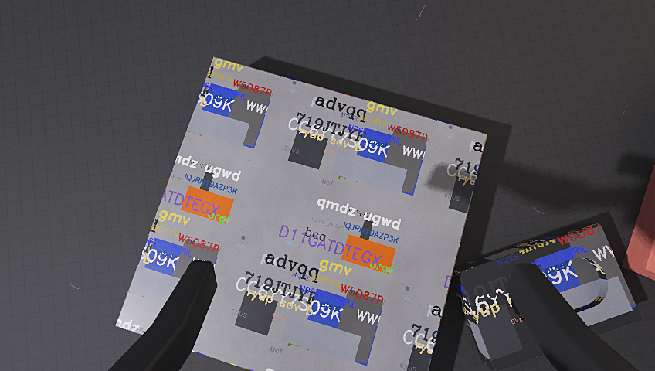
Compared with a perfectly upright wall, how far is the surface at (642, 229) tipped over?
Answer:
about 0 deg
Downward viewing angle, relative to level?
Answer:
about 82 deg
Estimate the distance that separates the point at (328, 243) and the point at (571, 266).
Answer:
about 0.168 m
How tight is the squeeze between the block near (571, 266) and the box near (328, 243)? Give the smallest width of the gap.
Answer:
about 0.007 m
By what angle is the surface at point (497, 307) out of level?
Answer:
about 0 deg
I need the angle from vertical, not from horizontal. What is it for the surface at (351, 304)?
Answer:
about 90 deg
